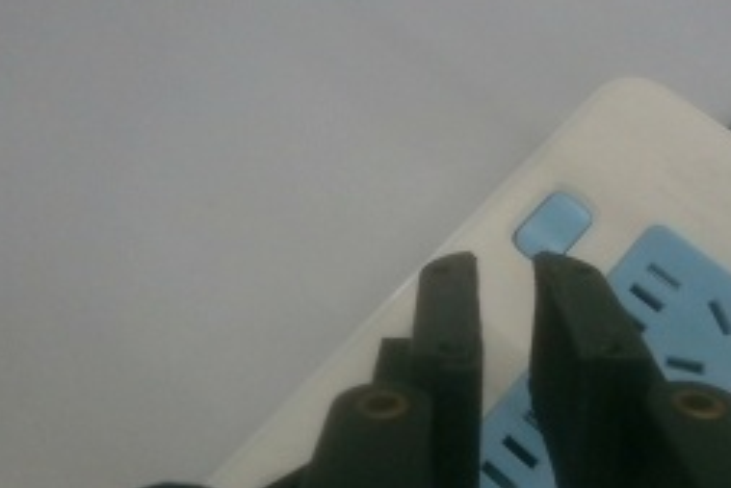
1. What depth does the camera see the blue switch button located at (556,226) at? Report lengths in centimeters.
From where the picture was taken, the blue switch button located at (556,226) is about 14.0 centimeters away.
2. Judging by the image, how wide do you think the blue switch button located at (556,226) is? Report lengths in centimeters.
The real-world width of the blue switch button located at (556,226) is close to 1.2 centimeters.
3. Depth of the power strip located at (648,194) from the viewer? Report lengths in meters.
The power strip located at (648,194) is at a depth of 0.143 meters.
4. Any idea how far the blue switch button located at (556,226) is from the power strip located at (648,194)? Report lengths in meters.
The actual distance between the blue switch button located at (556,226) and the power strip located at (648,194) is close to 0.023 meters.
